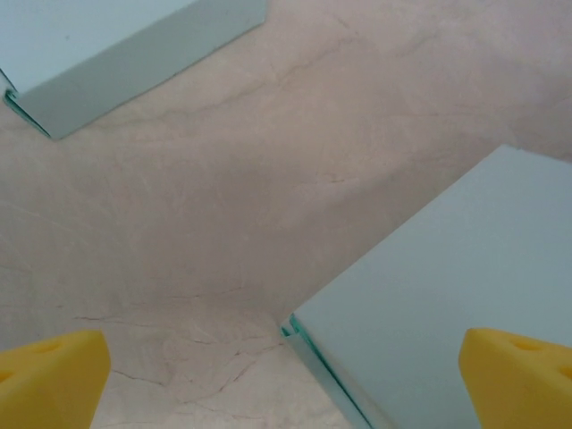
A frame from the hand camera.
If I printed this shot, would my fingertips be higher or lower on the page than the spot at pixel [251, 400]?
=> higher
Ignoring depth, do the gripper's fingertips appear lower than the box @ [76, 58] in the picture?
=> yes
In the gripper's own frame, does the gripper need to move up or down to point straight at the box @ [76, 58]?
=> up
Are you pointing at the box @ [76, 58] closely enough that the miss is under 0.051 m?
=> no
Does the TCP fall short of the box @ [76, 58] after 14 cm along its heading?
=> no
